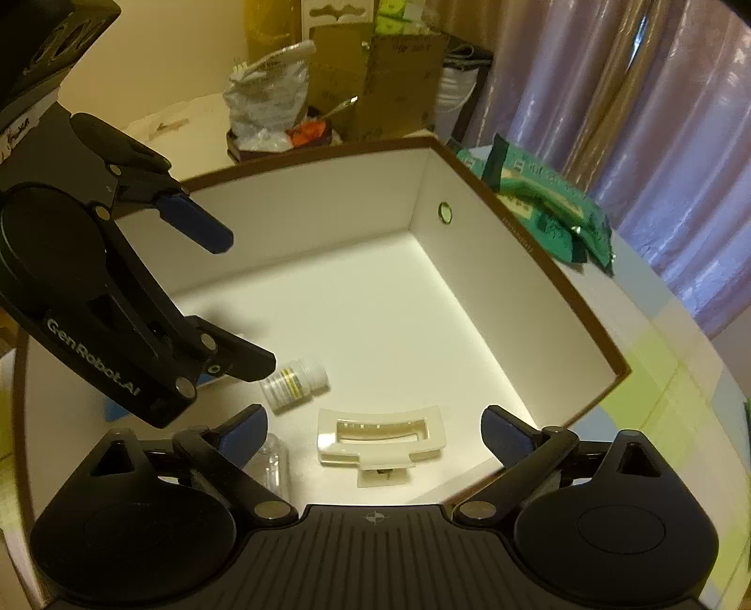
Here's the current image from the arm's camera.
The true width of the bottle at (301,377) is 3 centimeters.
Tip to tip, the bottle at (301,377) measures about 5 centimeters.
